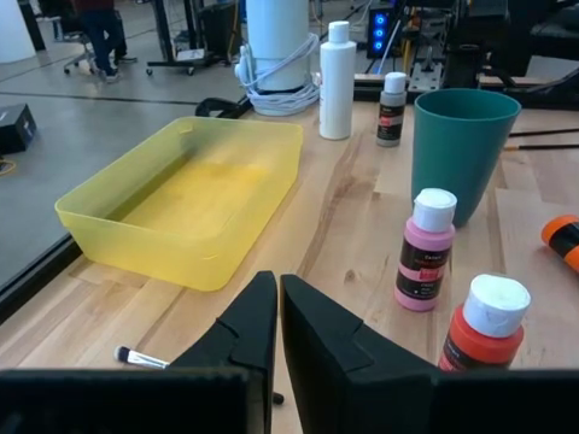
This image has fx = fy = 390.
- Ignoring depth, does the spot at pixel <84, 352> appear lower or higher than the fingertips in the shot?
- lower
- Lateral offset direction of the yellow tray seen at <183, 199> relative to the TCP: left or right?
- left
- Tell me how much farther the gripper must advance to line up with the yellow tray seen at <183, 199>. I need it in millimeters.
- approx. 379 mm
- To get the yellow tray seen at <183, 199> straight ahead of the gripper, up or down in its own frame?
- down
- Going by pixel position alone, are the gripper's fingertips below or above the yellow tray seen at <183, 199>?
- below
